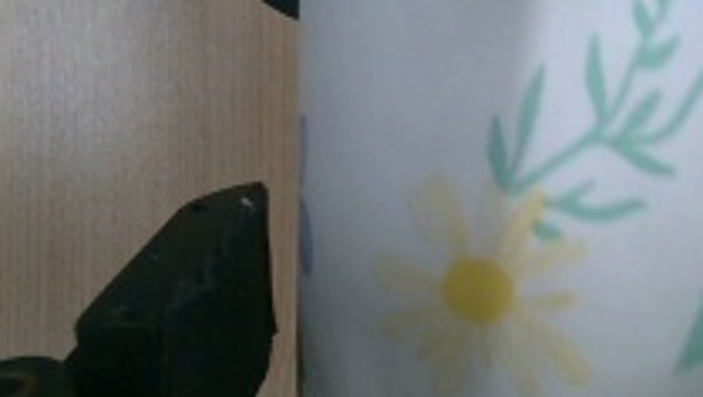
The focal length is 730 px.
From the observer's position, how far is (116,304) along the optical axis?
73mm

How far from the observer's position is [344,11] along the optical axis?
0.060 metres

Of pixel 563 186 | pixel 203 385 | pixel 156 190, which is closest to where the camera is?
pixel 563 186

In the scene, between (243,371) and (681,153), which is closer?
(681,153)

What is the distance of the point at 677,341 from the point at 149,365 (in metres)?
0.047

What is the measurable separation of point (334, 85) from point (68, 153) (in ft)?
0.429

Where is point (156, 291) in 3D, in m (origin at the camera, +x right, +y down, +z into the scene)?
(-0.019, 0.009, 0.075)

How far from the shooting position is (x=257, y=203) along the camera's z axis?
0.319 ft

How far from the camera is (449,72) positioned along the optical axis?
2.34 inches

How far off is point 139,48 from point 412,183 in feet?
0.430

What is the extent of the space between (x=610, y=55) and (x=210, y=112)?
0.440 feet

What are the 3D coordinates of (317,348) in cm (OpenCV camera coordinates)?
(-0.3, 1.4, 7.1)

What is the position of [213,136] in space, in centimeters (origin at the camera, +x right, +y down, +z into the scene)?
(-3.1, -1.5, 17.5)

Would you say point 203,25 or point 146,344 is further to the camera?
point 203,25

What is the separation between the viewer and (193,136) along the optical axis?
17.5cm

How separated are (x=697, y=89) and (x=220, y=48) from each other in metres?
0.138

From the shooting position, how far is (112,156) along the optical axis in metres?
0.176

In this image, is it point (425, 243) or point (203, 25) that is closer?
point (425, 243)

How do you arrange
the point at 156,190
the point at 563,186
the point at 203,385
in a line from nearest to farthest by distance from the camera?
the point at 563,186
the point at 203,385
the point at 156,190

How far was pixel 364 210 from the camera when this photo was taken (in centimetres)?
6.7

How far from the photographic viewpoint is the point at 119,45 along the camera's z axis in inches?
7.01

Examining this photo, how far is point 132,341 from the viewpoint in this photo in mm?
69
